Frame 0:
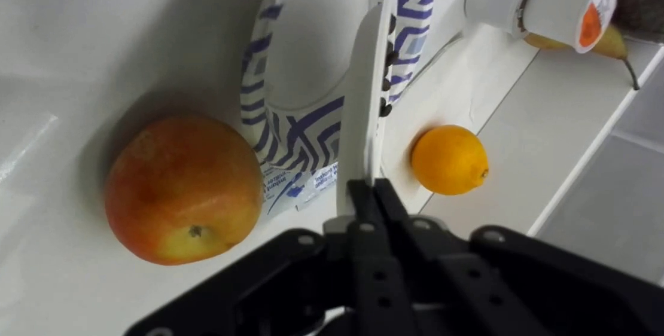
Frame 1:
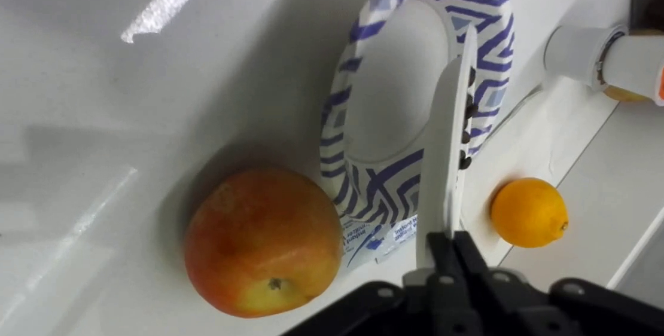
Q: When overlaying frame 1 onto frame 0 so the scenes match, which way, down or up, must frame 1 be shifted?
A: Up.
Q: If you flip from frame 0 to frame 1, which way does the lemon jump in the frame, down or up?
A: Down.
